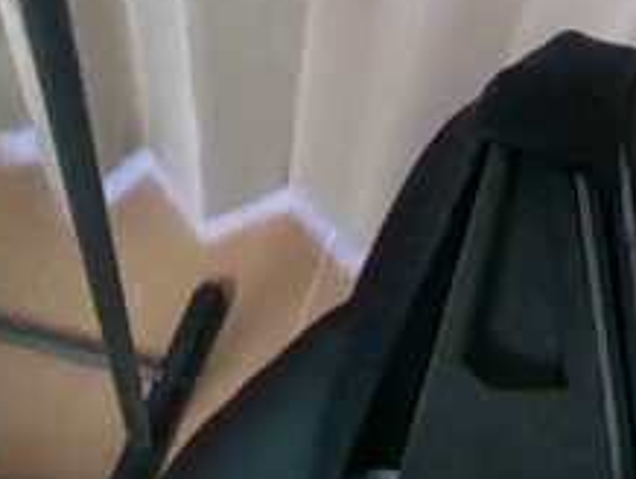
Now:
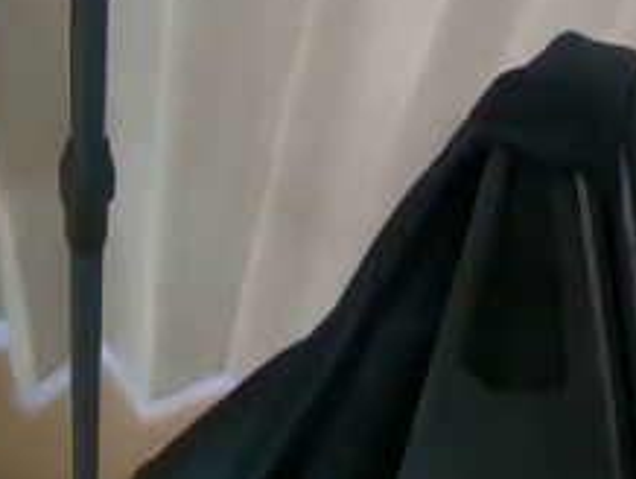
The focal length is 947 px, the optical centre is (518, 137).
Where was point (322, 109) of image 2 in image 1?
out of view
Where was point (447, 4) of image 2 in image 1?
out of view
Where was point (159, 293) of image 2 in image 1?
[203, 85]
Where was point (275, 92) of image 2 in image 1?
out of view
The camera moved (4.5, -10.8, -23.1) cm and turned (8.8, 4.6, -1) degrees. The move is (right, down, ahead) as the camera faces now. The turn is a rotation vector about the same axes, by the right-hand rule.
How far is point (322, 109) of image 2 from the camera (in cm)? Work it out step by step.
Match in image 1: out of view, so can't triangulate
Estimated depth ≈ 95.3 cm
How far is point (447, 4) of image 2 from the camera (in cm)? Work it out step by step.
Match in image 1: out of view, so can't triangulate
Estimated depth ≈ 82.2 cm
